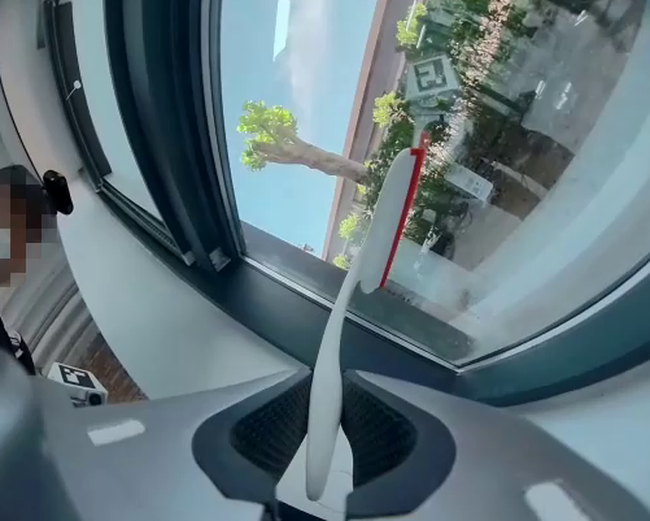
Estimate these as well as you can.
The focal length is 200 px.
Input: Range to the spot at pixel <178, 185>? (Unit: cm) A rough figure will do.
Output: It's about 26 cm away.
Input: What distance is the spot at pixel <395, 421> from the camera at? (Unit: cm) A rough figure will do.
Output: Roughly 6 cm from the viewpoint.
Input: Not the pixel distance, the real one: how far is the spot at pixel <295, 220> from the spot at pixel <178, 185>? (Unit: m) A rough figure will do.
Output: I'd say 0.20 m.
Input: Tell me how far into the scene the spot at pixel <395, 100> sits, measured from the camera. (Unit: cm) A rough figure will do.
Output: 16 cm.
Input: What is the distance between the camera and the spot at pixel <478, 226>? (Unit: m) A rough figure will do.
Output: Approximately 0.20 m.
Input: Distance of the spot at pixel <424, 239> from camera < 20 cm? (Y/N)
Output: N
